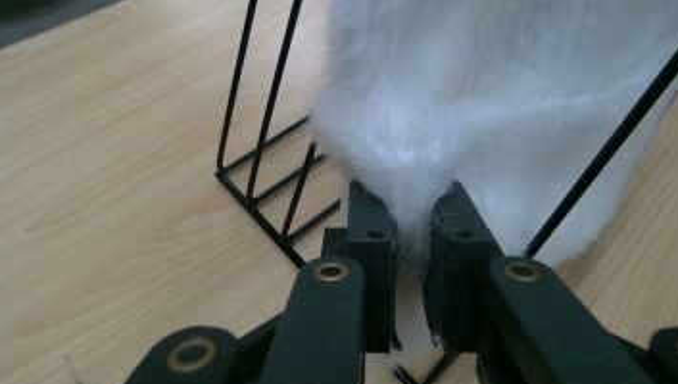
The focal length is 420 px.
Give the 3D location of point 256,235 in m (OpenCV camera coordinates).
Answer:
(-0.043, 0.023, 0.222)

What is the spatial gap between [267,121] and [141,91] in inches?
5.41

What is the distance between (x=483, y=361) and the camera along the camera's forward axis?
2.91 inches

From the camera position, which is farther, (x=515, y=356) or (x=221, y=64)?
(x=221, y=64)

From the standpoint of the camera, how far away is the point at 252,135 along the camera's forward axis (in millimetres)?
263

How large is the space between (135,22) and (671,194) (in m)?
0.398

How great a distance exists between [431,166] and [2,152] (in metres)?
0.285

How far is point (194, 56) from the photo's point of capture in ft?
1.026

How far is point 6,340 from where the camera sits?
197 mm

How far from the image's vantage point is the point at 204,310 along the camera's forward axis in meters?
0.200

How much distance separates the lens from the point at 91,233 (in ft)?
0.747

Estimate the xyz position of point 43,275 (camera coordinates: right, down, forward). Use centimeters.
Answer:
(-14.7, 4.2, 21.4)

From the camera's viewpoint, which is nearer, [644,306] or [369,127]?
[369,127]

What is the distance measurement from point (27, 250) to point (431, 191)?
0.226 meters

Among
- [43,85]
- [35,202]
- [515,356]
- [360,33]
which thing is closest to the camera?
[515,356]

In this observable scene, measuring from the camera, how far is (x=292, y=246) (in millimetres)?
217

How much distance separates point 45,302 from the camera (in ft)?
0.677

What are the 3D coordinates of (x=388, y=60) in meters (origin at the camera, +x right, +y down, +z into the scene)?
(0.011, -0.028, 0.087)

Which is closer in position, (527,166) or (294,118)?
(527,166)

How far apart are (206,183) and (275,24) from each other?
162mm

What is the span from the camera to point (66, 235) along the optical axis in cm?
22.7

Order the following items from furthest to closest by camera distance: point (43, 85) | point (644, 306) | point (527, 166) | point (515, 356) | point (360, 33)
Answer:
point (43, 85) > point (644, 306) > point (527, 166) > point (360, 33) > point (515, 356)

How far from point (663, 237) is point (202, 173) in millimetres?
255
